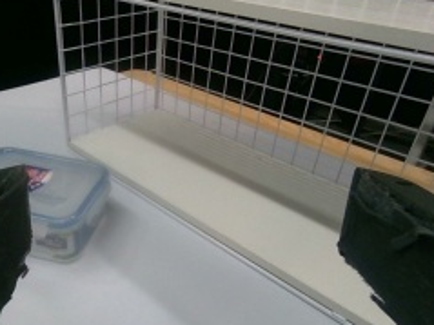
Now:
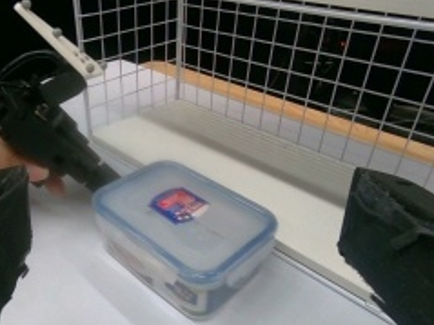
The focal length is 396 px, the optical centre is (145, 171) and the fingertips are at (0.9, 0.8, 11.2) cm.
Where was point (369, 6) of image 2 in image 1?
[338, 30]
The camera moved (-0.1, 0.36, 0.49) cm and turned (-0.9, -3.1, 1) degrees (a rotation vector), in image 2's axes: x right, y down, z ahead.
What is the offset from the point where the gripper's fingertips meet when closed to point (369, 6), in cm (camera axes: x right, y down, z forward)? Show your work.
Match in image 1: (338, 30)
Lens distortion: small
Corrected for the turn = (338, 30) rotated by (0.9, 3.1, -1) degrees = (364, 15)
Parallax in y = 15 − 6 = 9 px, too small to triangulate
Estimated depth ≈ 22.3 cm
Right of the camera ≈ 12.8 cm
Down from the camera ≈ -9.4 cm
Offset = (right, down, depth) − fingertips = (12.8, -9.4, 22.3) − (0.9, 0.8, 11.2) = (11.9, -10.2, 11.1) cm
Between the fingers? no
